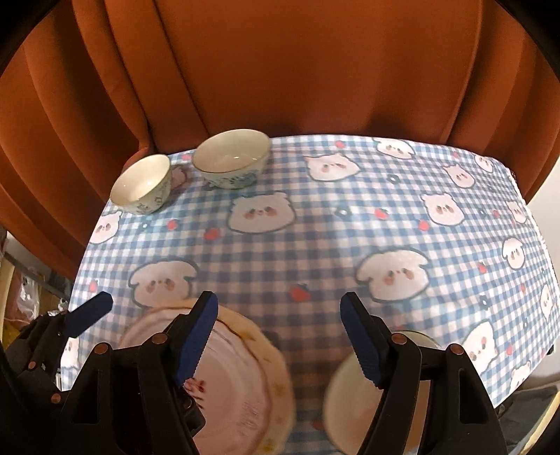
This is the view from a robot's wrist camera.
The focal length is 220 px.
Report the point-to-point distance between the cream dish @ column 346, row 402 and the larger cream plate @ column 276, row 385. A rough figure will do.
7 centimetres
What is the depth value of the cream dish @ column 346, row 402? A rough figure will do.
12 centimetres
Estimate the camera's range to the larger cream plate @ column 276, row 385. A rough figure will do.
16 centimetres
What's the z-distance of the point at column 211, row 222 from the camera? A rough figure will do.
32 centimetres
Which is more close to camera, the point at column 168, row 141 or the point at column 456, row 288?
The point at column 456, row 288
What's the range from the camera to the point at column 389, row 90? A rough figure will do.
32 centimetres
